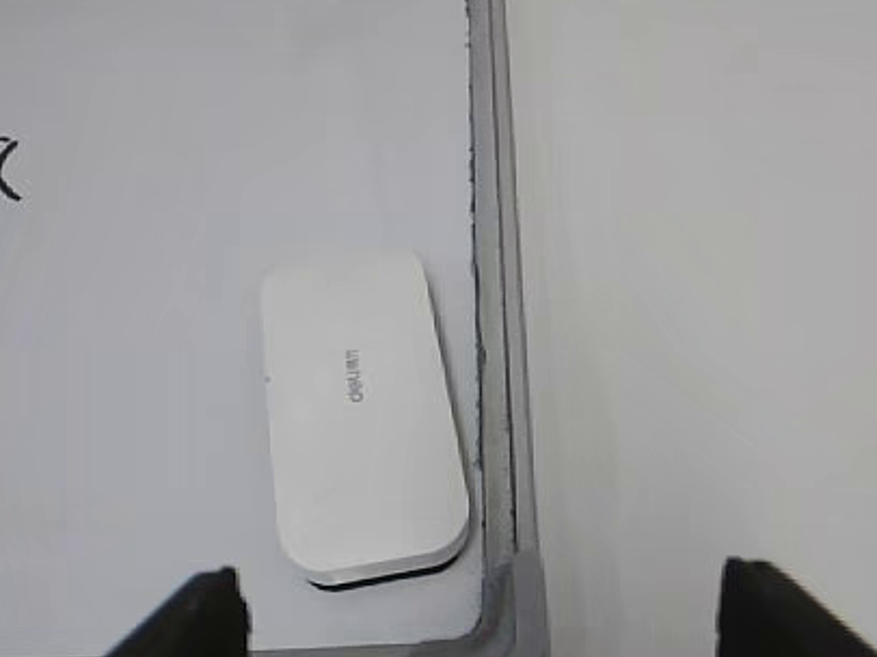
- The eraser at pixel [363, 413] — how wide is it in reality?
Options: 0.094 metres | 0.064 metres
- 0.064 metres
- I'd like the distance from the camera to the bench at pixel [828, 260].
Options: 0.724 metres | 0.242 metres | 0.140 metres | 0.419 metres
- 0.419 metres
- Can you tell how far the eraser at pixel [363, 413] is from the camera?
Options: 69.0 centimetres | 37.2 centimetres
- 37.2 centimetres
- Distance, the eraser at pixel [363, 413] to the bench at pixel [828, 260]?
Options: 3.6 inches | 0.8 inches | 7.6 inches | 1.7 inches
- 7.6 inches
